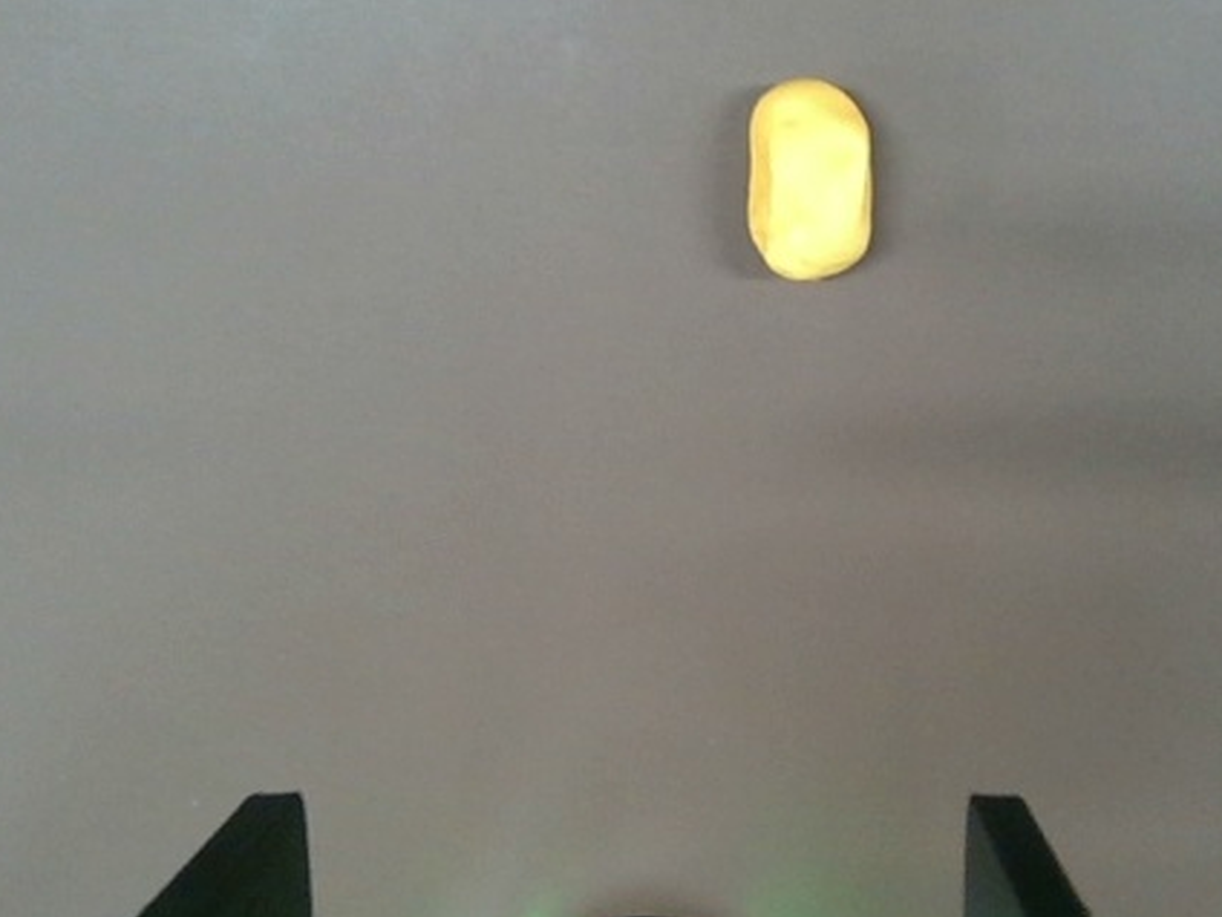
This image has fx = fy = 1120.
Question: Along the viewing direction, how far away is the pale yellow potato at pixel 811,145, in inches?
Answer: 20.2 in.

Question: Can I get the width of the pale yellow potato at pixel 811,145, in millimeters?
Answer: 56 mm.

